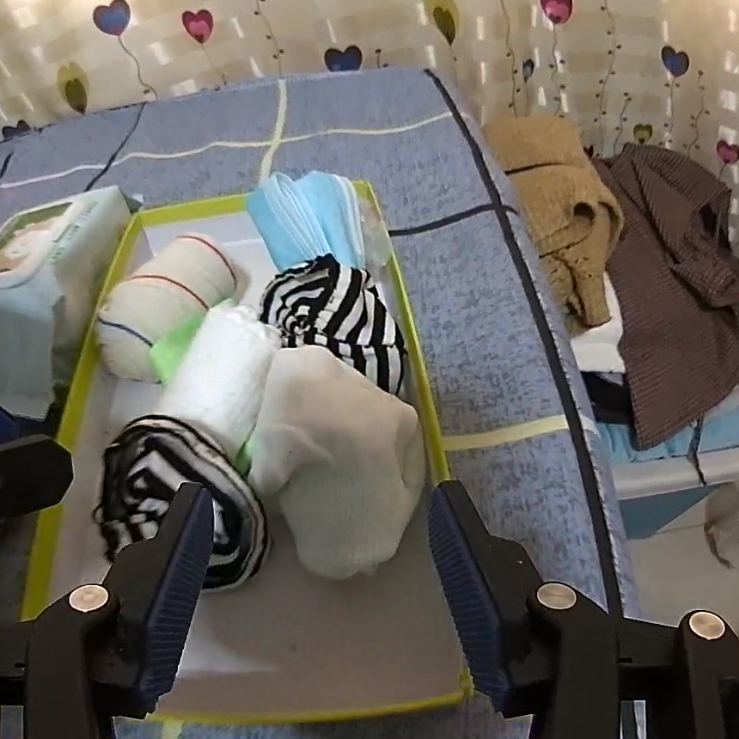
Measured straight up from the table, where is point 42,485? 9.3 cm
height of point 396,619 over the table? 0.0 cm
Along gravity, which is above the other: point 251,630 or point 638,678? point 638,678
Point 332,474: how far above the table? 4.3 cm
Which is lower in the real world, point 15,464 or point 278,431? point 278,431
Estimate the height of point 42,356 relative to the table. 4.4 cm
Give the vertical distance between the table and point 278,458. 4.1 cm
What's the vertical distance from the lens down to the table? 19.5 cm
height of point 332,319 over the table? 4.3 cm
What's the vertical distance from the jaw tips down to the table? 7.4 cm
